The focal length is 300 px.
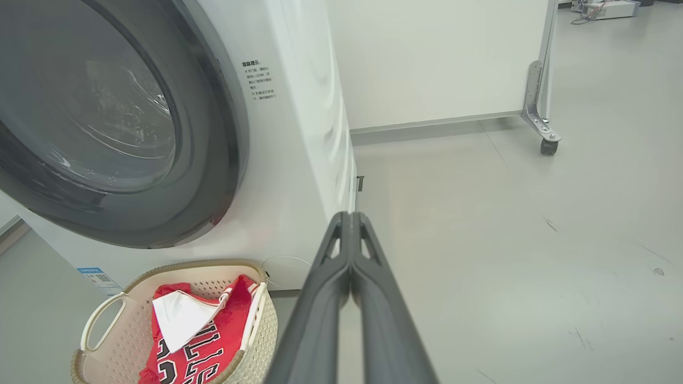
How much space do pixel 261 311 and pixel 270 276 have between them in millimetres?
136

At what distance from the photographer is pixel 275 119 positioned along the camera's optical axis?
0.37 m

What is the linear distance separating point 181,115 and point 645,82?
1635 millimetres

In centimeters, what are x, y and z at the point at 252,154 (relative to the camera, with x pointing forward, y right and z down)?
(40.0, -12.2, -5.2)

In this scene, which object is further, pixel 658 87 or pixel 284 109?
pixel 658 87

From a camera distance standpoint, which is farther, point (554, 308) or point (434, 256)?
point (434, 256)

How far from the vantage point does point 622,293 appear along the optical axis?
20.07 inches

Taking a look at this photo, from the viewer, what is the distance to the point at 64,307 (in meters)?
0.71

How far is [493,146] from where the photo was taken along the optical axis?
956mm

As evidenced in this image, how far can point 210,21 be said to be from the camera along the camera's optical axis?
306 millimetres

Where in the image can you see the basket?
(99, 314)

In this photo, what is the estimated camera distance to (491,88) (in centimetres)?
93.4

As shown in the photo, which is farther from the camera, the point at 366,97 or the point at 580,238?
the point at 366,97

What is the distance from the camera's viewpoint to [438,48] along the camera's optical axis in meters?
0.87

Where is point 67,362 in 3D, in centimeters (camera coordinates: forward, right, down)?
(58.3, -57.7, 36.0)

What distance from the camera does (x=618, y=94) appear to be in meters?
1.08

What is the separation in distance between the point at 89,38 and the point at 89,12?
2.42 inches

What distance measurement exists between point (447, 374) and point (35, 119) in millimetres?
748
